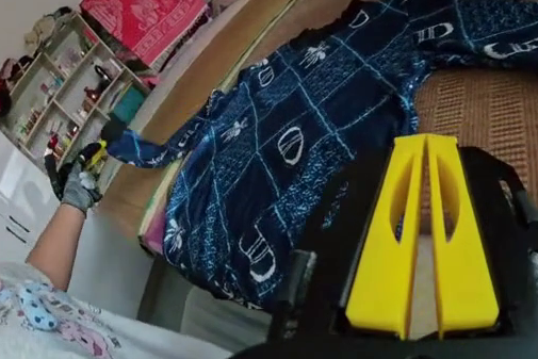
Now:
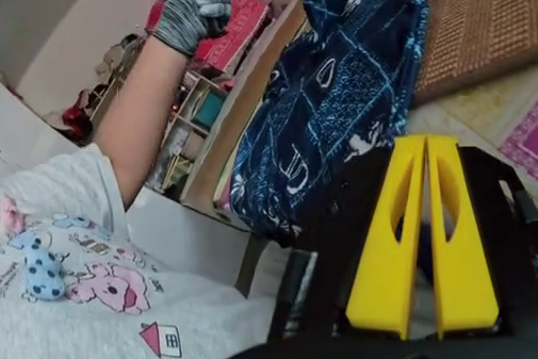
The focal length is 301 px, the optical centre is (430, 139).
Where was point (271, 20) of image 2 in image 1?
[207, 20]
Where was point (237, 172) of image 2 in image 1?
[171, 214]
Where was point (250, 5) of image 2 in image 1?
[190, 0]
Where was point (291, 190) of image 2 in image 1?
[256, 276]
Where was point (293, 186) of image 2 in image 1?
[258, 273]
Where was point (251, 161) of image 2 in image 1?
[190, 210]
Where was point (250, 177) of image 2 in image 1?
[191, 231]
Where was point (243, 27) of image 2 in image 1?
[178, 22]
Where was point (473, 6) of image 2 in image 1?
[467, 134]
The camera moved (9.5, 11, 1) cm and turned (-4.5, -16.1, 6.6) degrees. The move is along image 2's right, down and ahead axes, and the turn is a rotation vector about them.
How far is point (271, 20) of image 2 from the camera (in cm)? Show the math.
Same point in image 1: (207, 20)
Lens distortion: too large to triangulate
Depth ≈ 297.6 cm
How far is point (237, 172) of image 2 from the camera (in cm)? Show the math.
Same point in image 1: (171, 214)
Lens distortion: too large to triangulate
Depth ≈ 71.9 cm
